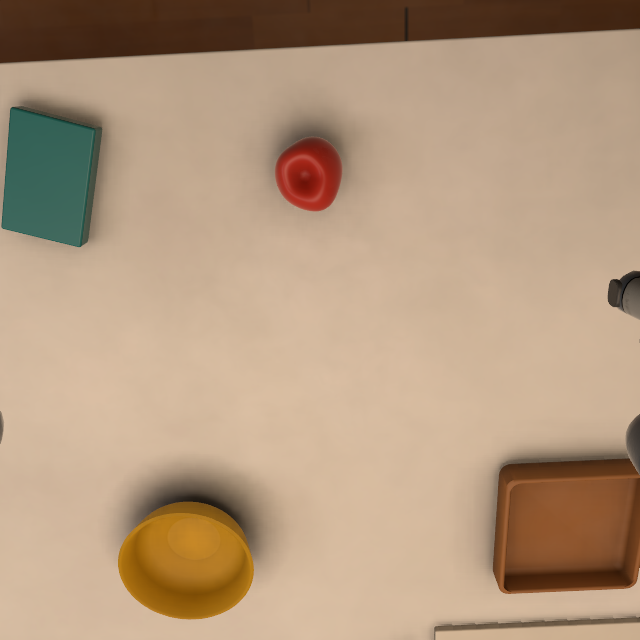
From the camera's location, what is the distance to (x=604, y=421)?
54.6 cm

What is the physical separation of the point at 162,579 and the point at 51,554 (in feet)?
0.371

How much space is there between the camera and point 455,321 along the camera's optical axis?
51.0 cm

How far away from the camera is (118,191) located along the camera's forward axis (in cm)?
47.0

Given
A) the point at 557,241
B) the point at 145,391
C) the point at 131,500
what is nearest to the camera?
the point at 557,241

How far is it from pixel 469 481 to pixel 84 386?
13.99 inches

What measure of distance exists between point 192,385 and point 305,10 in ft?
2.658

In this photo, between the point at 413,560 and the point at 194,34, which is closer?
the point at 413,560

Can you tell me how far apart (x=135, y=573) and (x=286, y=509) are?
14.8cm

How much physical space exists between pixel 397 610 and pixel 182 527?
236mm

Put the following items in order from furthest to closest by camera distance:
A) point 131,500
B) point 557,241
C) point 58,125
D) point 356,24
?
point 356,24
point 131,500
point 557,241
point 58,125

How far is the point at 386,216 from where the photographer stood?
1.569 feet

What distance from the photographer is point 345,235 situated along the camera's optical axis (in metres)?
0.483

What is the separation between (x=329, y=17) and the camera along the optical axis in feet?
3.530

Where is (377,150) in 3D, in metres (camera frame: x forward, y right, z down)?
(0.460, 0.043, -0.127)

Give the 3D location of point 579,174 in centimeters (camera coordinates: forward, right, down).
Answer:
(46.8, 19.7, -11.1)

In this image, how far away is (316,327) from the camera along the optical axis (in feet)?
1.678

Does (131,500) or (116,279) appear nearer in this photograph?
(116,279)

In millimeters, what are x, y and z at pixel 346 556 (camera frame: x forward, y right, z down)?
(599, 26, 230)

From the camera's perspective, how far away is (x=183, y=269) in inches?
19.39

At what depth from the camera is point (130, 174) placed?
465 mm

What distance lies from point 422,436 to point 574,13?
902 mm
